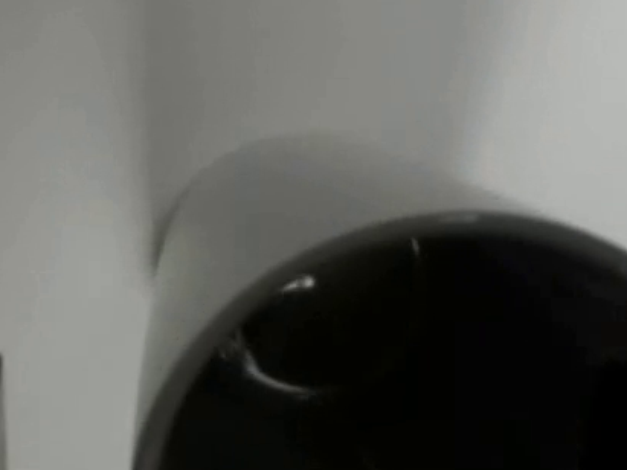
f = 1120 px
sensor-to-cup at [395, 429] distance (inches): 10
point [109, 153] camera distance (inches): 10
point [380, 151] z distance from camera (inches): 10
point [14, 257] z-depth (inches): 10
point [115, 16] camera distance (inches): 10
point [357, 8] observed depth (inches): 10
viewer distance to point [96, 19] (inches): 10
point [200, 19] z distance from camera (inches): 10
